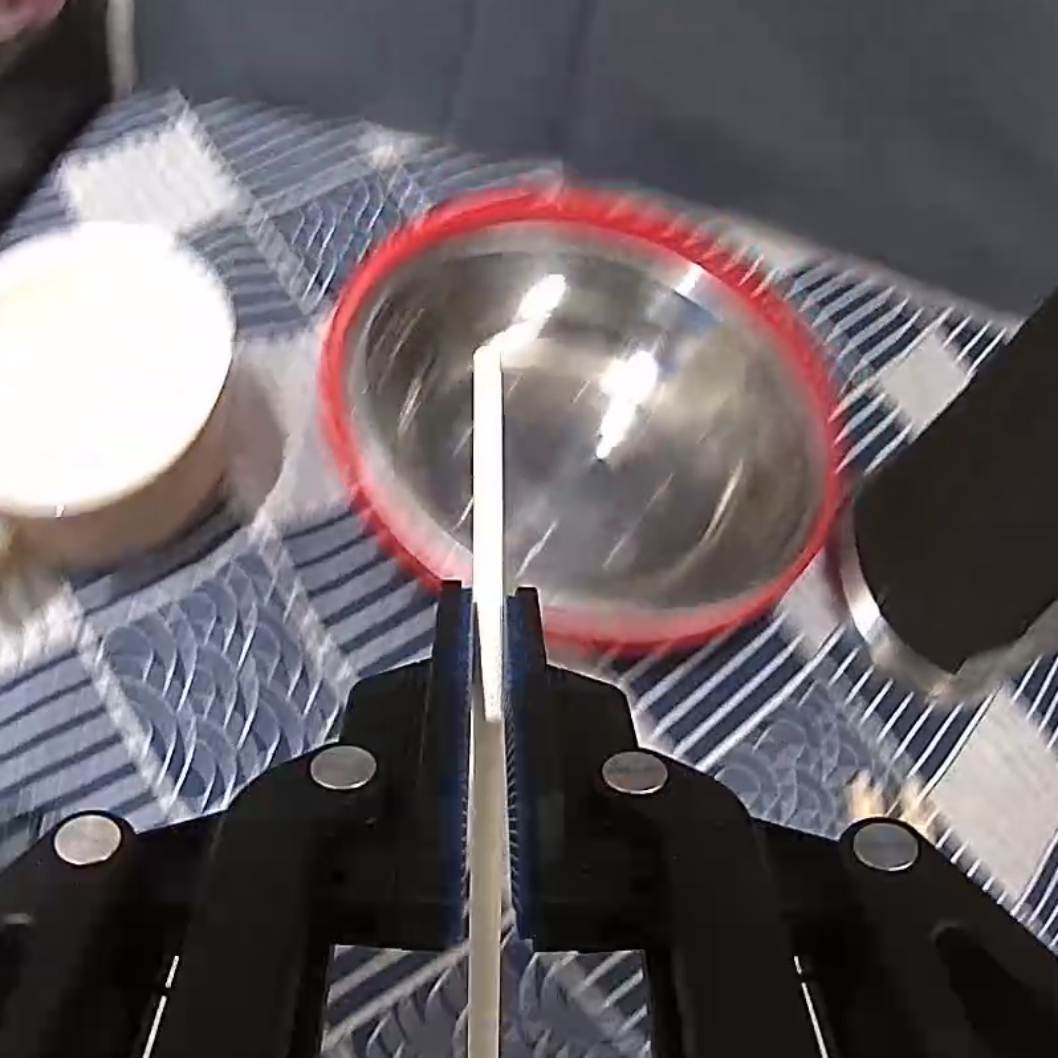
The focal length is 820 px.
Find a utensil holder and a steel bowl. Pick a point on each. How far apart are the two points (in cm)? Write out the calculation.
Utensil holder: at (1038, 505), depth ≈ 21.0 cm
Steel bowl: at (670, 403), depth ≈ 30.9 cm
Gap in the image plane ≈ 10.6 cm
Depth gap = 30.9 - 21.0 = 9.9 cm
Total distance = √(gap in the image plane² + depth gap²) = √(10.6² + 9.9²) = 14.5 cm
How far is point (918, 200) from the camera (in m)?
0.382
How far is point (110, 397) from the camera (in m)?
0.218
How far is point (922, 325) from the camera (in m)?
0.416
